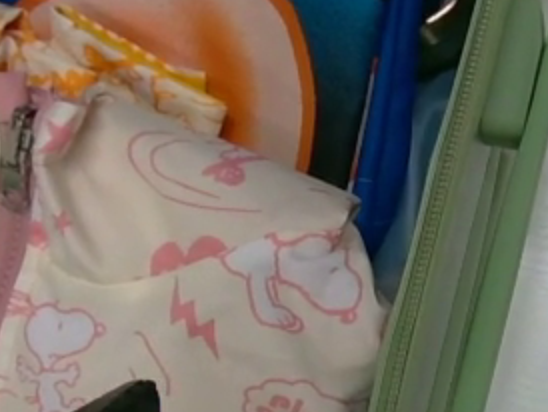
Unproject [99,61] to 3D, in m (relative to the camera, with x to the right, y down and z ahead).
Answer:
(-0.058, -0.048, 0.285)

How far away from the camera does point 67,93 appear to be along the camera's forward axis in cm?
27.8

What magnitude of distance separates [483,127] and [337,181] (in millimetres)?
58

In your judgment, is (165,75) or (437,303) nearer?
(437,303)

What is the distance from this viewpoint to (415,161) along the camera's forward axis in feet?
0.91

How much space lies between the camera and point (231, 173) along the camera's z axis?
243mm

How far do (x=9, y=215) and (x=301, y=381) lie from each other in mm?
114

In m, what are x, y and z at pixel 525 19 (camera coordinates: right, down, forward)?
(0.075, -0.056, 0.233)

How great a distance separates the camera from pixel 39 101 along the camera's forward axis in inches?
10.54

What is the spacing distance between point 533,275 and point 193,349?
5.73 inches

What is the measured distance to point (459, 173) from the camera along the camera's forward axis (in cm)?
21.3

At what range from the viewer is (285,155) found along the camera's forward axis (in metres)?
0.28

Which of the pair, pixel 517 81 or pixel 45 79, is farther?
pixel 45 79

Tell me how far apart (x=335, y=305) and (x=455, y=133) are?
59 mm

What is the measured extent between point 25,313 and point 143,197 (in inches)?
2.41

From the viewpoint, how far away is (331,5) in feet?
0.88

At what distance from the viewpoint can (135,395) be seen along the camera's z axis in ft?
0.46

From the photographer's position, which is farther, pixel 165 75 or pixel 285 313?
pixel 165 75

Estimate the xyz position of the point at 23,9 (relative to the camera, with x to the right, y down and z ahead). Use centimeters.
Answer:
(-8.2, -6.5, 28.7)

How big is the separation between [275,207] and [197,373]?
0.184 feet

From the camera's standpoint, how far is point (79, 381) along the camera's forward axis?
0.840ft
